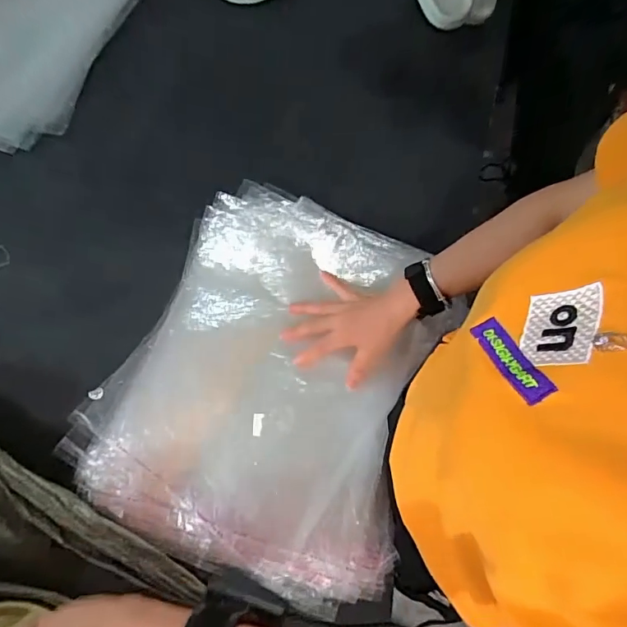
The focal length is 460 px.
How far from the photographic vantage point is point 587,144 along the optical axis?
96.8 centimetres

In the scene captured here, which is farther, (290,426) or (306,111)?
(306,111)

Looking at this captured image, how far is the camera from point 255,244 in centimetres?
59.7

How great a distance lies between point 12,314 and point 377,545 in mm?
584

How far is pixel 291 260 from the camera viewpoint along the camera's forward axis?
602mm

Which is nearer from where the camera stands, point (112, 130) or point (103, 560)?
point (103, 560)

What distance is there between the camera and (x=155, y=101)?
747 millimetres

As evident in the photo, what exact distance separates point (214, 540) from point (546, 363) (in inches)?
15.51

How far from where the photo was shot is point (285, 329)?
582 mm

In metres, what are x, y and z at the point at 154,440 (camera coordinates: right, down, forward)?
(-0.173, 0.140, 0.510)

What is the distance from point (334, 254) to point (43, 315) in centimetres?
42.4

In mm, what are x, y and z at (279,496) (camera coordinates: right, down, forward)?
(-36, 200, 499)

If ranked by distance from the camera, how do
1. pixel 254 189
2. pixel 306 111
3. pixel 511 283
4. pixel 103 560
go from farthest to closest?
1. pixel 306 111
2. pixel 254 189
3. pixel 103 560
4. pixel 511 283

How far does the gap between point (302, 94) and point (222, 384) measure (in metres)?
0.476

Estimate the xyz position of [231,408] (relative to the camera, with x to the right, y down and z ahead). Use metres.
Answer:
(-0.096, 0.111, 0.542)

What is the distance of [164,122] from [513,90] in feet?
2.041

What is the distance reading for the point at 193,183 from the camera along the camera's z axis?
90.0 centimetres

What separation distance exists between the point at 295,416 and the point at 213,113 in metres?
0.518

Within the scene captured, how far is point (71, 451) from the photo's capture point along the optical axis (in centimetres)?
50.0

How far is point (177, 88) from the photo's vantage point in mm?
727

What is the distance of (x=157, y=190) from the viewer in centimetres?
88.7

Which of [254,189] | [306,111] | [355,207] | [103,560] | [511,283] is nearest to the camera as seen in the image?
[511,283]

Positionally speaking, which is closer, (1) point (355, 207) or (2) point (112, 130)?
(2) point (112, 130)
